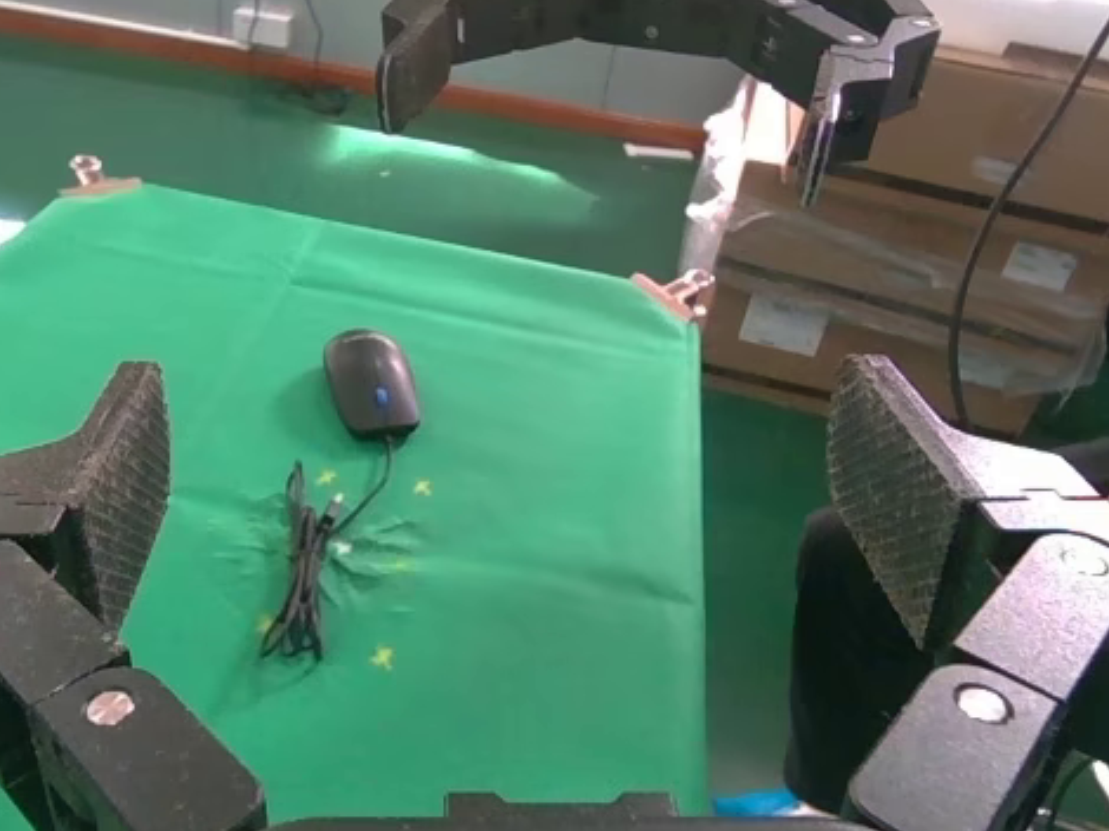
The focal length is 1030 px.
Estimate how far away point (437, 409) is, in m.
0.729
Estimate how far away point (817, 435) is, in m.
1.928
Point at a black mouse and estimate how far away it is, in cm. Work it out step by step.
Position in the image: (371, 383)
Edges: (332, 395), (413, 379)
Apparent size = sqrt((413 - 332)^2 + (395 - 379)^2) = 83 px
Physical size ≈ 5.7 cm
Distance from the camera = focal length * physical size / apparent size = 1030 * 5.7 / 83 = 70.7 cm
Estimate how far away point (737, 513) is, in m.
1.746
